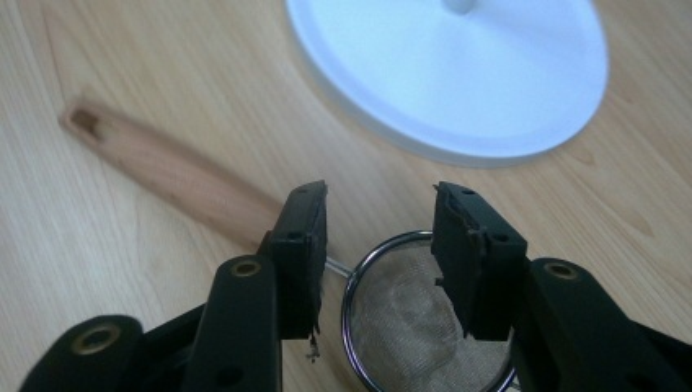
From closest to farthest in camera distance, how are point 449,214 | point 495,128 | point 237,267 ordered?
point 237,267, point 449,214, point 495,128

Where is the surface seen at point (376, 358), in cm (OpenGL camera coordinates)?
(1.3, -6.7, -14.6)

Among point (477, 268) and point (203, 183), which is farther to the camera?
point (203, 183)

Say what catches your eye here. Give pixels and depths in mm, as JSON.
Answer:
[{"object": "small strainer", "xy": [415, 325], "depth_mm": 156}]

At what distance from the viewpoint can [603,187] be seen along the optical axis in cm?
20.8

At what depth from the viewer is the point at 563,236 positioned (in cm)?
19.2

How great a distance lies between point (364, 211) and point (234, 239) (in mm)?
62

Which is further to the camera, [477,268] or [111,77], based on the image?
[111,77]

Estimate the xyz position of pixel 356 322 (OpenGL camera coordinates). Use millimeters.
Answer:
(5, -53, -149)

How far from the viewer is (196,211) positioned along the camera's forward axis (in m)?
0.156

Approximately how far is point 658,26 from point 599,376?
33.7cm

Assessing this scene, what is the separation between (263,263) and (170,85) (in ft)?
0.466

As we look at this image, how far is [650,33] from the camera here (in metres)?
0.263

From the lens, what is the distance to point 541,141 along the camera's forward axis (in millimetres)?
195

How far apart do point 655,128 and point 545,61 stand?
9.1 cm

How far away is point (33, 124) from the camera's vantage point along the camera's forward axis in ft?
0.508

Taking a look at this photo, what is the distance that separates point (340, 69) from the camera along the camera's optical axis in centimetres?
18.5

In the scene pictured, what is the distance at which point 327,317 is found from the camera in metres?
0.153
